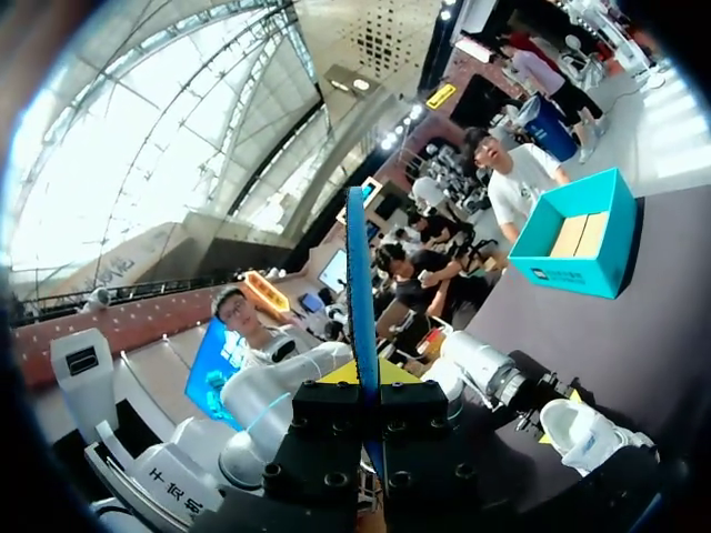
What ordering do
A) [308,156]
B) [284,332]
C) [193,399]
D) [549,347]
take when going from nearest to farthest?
[549,347]
[284,332]
[193,399]
[308,156]

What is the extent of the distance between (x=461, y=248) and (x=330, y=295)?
194.1 cm

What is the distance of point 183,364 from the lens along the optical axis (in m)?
1.945

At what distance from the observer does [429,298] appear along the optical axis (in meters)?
1.608

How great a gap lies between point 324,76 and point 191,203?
177.50 inches

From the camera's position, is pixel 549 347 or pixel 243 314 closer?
pixel 549 347

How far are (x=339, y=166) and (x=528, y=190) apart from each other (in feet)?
20.367

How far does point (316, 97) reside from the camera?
15.827ft

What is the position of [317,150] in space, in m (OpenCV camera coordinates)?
(-1.553, -3.527, 5.939)

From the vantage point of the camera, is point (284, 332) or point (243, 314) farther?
point (284, 332)

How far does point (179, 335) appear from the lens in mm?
2281

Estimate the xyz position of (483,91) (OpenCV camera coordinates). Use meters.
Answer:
(2.814, -4.547, 4.019)

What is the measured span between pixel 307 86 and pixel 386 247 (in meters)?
5.492

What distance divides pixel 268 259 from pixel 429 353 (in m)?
6.169

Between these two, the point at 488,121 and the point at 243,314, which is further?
the point at 488,121

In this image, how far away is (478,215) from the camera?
4.238m

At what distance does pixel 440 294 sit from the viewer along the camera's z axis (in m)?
1.561

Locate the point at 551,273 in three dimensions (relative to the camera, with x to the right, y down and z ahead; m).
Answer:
(0.483, 0.001, 0.491)

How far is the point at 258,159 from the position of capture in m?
4.655

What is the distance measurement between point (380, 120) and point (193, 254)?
5885 millimetres

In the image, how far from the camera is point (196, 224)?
12.550ft

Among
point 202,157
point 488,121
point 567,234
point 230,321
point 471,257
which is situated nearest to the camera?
point 567,234

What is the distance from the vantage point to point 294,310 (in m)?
4.992
